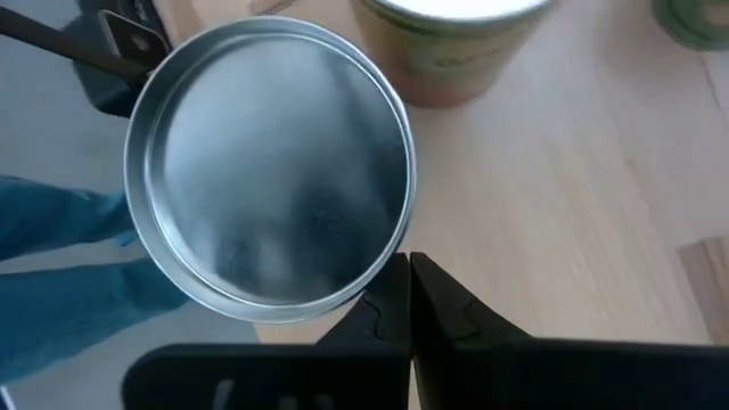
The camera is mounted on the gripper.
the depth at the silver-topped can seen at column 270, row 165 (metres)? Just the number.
0.115
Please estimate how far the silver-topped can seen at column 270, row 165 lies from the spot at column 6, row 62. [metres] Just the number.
1.571
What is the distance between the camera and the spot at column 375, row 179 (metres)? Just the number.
0.111
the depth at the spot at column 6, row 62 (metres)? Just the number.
1.144
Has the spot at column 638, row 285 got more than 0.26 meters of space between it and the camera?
No.
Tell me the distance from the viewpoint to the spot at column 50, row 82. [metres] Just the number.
1.133
